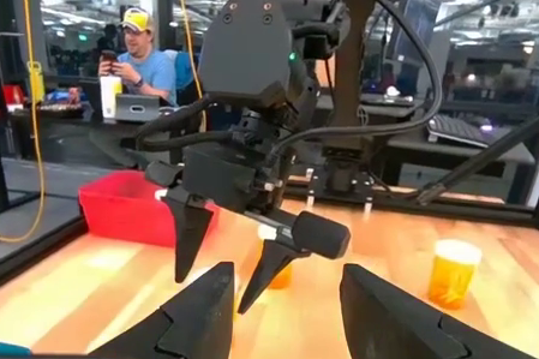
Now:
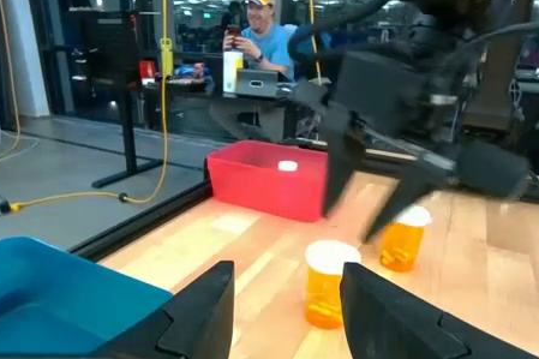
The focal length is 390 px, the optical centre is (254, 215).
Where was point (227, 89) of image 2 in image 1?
[107, 115]
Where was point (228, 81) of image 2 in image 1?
[107, 106]
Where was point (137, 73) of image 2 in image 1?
[0, 99]
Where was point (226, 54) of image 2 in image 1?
[102, 79]
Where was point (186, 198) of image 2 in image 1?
[58, 236]
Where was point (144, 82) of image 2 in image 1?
[10, 108]
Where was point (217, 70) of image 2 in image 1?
[95, 95]
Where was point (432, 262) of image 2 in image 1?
[306, 275]
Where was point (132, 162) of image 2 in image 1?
[3, 197]
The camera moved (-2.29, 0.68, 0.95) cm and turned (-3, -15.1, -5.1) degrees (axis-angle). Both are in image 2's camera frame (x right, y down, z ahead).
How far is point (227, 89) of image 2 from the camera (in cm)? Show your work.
Match in image 1: (107, 115)
Lens distortion: small
Without the rotation = (107, 115) rotated by (3, 15.1, 5.1) degrees = (224, 92)
Shift in x = 224 - 227 = -3 px, too small to triangulate
Estimated depth ≈ 228.5 cm
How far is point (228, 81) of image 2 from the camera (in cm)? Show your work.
Match in image 1: (107, 106)
Lens distortion: small
Without the rotation = (107, 106) rotated by (3, 15.1, 5.1) degrees = (225, 83)
Shift in x = 225 - 228 = -3 px, too small to triangulate
Estimated depth ≈ 226.7 cm
